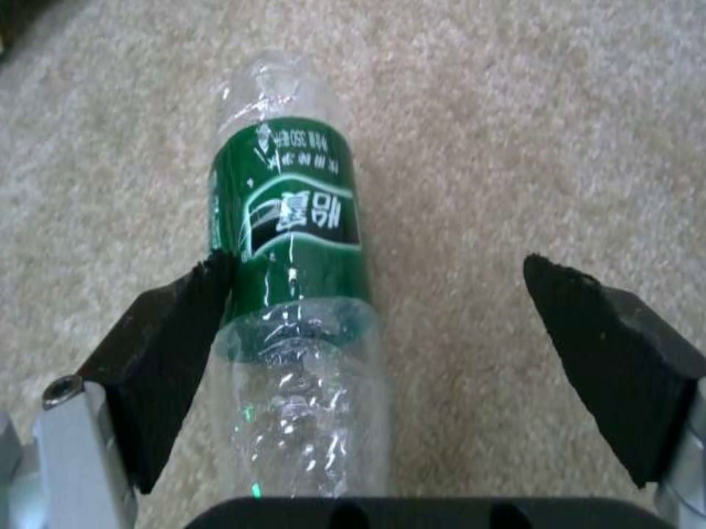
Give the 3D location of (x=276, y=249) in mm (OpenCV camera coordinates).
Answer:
(-24, -4, 107)

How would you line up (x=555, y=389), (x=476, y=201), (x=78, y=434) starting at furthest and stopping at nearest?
(x=476, y=201), (x=555, y=389), (x=78, y=434)

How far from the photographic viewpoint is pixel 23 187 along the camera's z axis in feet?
0.636

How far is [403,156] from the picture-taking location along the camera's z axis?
17.6 centimetres

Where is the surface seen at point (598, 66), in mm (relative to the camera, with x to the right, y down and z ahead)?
(124, -76, 179)

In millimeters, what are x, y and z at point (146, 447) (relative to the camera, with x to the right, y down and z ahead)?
(-44, 29, 75)

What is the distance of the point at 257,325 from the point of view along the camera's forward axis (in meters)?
0.105

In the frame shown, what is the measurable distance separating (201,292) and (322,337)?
0.035 meters

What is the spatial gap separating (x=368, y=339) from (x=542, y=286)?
0.188 ft

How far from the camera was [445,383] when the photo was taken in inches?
5.72

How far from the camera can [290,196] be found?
0.110 m

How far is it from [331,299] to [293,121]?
4.5 centimetres

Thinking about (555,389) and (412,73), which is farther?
(412,73)

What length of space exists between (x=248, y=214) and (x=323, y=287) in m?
0.030

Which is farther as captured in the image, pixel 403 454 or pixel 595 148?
pixel 595 148

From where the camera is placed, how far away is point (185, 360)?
9.1 cm

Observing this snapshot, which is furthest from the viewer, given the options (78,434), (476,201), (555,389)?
(476,201)

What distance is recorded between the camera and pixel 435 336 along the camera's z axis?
0.151 metres

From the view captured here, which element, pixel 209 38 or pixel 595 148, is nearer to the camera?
pixel 595 148

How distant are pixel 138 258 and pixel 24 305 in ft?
0.192

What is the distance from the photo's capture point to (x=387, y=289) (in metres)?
0.159

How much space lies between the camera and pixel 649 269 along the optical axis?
0.489ft

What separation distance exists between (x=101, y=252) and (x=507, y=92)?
0.705ft
